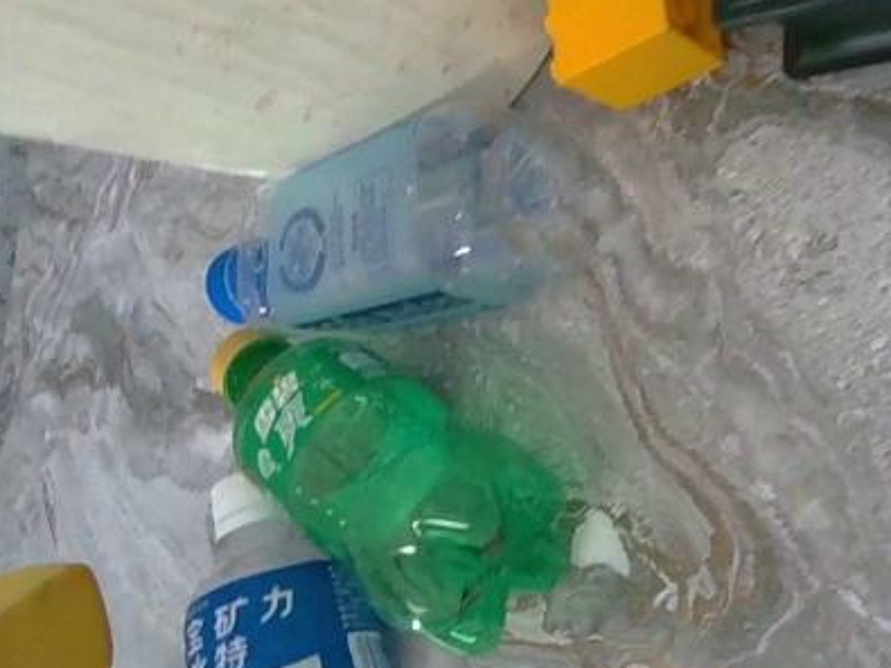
### With image x growing to the right, if the target is the yellow cube near (632,30) and the gripper is at the pale blue bottle near (443,217), is the error (target x minus gripper x) negative or positive?
Positive

### Sweeping a sheet leftward across the whole view, which ends up covered last: the green plastic bottle near (447,517) or the yellow cube near (632,30)?
The green plastic bottle

